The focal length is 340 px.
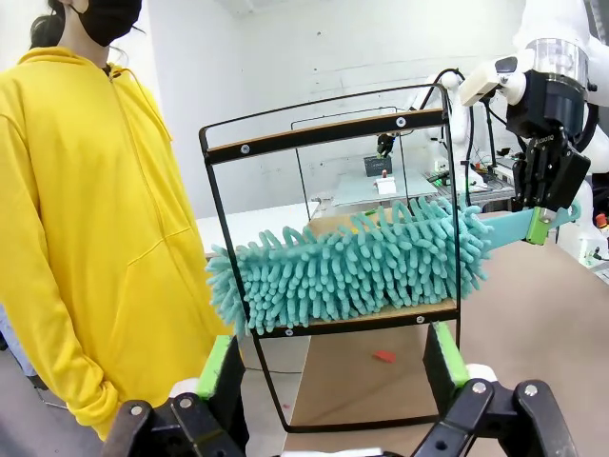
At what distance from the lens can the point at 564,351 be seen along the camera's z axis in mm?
390

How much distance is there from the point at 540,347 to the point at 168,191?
67.2 cm

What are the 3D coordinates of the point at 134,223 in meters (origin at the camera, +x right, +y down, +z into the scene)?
(-0.276, -0.036, 0.487)

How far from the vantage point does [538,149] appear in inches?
11.34

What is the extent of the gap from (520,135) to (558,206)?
0.292 feet

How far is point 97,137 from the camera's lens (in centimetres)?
42.4

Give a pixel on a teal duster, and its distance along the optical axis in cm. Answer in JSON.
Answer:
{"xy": [352, 262], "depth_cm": 28.7}

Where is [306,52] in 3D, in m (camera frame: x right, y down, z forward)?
(-0.045, -1.917, 3.043)

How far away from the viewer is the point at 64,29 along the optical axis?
1.289ft

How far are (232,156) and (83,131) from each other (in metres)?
0.30

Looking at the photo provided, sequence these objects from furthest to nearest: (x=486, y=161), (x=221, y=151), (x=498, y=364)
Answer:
1. (x=486, y=161)
2. (x=498, y=364)
3. (x=221, y=151)

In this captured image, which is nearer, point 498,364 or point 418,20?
point 498,364

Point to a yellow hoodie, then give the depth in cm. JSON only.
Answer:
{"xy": [85, 218], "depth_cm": 41.2}

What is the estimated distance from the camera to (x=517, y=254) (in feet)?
2.31

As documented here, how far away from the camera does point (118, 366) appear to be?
44.7 centimetres

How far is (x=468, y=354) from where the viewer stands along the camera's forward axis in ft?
1.48

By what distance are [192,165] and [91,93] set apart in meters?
1.69

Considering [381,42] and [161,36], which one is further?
[381,42]

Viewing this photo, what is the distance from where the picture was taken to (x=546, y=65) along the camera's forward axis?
249mm
